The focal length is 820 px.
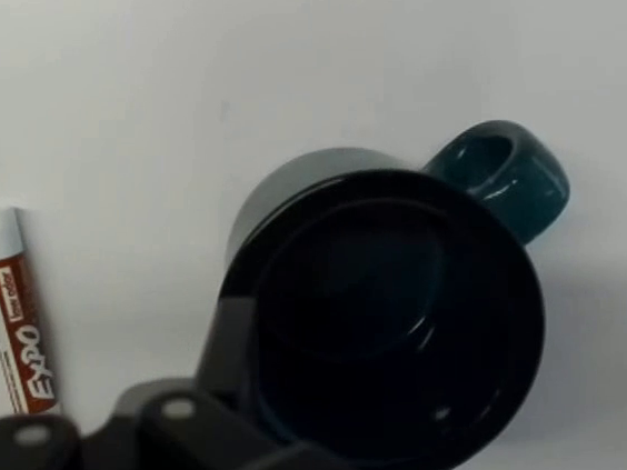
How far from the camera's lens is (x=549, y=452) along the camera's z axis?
0.370m

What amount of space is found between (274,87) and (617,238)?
15.9 centimetres

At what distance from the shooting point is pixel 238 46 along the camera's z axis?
1.018 feet

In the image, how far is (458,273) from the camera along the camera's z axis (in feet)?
0.910

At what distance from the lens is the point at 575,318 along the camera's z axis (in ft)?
1.161

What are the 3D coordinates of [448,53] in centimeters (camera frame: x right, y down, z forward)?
(5.3, -7.1, 32.0)

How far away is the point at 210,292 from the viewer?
332 mm

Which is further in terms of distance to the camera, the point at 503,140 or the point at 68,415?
the point at 68,415

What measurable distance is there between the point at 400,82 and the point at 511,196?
0.083 m

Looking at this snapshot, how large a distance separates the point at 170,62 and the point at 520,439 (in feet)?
0.732

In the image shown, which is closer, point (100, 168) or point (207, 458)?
point (207, 458)

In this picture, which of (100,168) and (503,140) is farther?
(100,168)

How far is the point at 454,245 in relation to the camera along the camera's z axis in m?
0.265

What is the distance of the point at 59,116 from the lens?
30.9cm

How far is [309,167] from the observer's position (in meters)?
0.281

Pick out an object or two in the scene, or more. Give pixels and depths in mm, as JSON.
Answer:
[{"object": "cup", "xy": [395, 295], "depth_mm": 303}, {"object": "orange marker", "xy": [20, 318], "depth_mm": 312}]

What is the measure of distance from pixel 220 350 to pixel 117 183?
7.75 inches

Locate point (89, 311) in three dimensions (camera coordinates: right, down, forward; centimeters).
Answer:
(-9.0, 3.1, 32.8)
